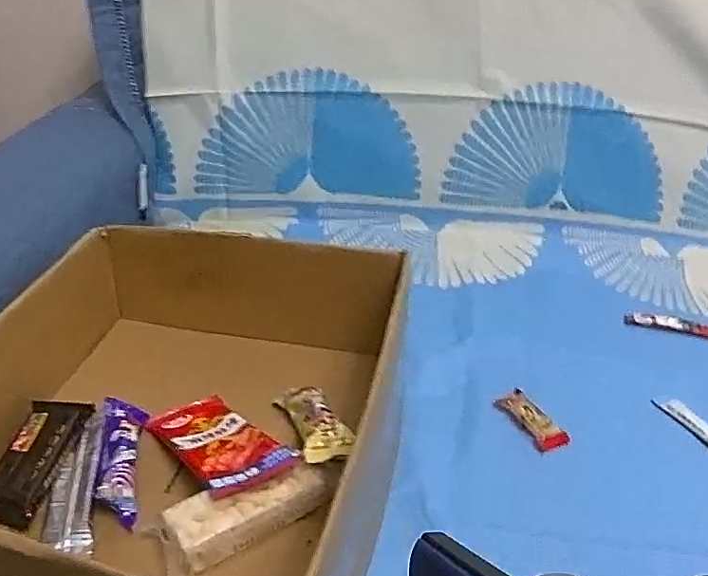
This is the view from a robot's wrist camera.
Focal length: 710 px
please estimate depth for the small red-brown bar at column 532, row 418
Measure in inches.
22.3 in.
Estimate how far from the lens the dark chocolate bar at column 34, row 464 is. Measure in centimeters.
45.0 cm.
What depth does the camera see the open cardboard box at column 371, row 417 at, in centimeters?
39.8 cm.
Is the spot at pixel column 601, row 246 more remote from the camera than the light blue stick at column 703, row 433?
Yes.
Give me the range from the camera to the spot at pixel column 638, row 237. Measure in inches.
32.2 in.
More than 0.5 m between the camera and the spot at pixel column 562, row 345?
Yes.
